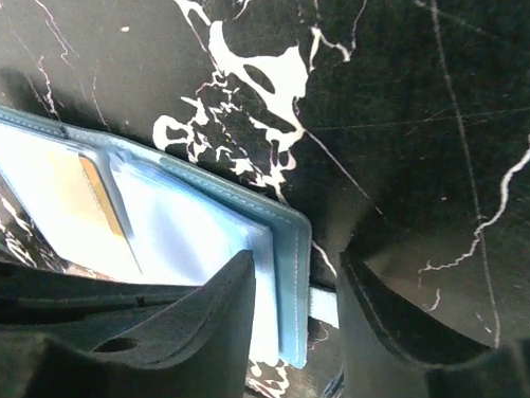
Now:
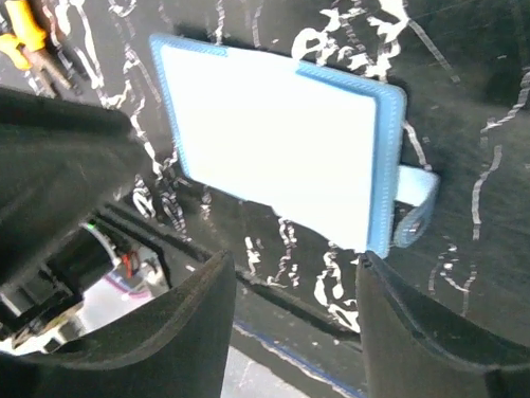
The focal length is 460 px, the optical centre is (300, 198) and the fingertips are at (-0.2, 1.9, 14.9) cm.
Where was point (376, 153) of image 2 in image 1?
[279, 278]
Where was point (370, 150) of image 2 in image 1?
[271, 276]
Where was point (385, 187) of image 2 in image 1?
[296, 310]
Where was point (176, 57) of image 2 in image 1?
out of view
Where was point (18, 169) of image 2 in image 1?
out of view
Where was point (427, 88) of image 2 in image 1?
[341, 213]
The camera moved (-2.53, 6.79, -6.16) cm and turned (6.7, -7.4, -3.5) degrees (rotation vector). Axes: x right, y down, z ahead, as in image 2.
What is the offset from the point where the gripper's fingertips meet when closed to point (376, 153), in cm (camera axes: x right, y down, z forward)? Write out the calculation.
In image 1: (279, 278)
Lens distortion: small
Corrected for the turn = (279, 278) rotated by (-6.7, 7.4, 3.5) degrees = (332, 335)
Disparity in y = 335 − 153 = 182 px
Pixels from centre = 335 − 198 = 137 px
Depth = (focal length × move down − pixels from centre × move ahead) ÷ disparity = (460 × 6.79 − 137 × (-6.16)) ÷ 182 = (3123.4 − (-843.92)) ÷ 182 = 3967.32 ÷ 182 = 21.8 cm
Right of the camera = (x − centre x) × depth ÷ focal length = (376 − 300) × 21.8 ÷ 460 = 3.6 cm
Down from the camera = (y − centre y) × depth ÷ focal length = (153 − 198) × 21.8 ÷ 460 = -2.1 cm
Offset = (right, down, depth) − fingertips = (3.6, -2.1, 21.8) − (-0.2, 1.9, 14.9) = (3.8, -4.0, 6.9) cm
Would closing now pinch that exact spot? no
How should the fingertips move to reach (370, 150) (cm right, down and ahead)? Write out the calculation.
In image 1: (271, 276)
Lens distortion: small
Corrected for the turn = (271, 276) rotated by (-6.7, 7.4, 3.5) degrees = (324, 333)
Disparity in y = 333 − 150 = 183 px
Pixels from centre = 333 − 198 = 135 px
Depth = (focal length × move down − pixels from centre × move ahead) ÷ disparity = (460 × 6.79 − 135 × (-6.16)) ÷ 183 = (3123.4 − (-831.6)) ÷ 183 = 3955 ÷ 183 = 21.6 cm
Right of the camera = (x − centre x) × depth ÷ focal length = (370 − 300) × 21.6 ÷ 460 = 3.3 cm
Down from the camera = (y − centre y) × depth ÷ focal length = (150 − 198) × 21.6 ÷ 460 = -2.3 cm
Offset = (right, down, depth) − fingertips = (3.3, -2.3, 21.6) − (-0.2, 1.9, 14.9) = (3.5, -4.2, 6.7) cm
Would closing now pinch that exact spot? no
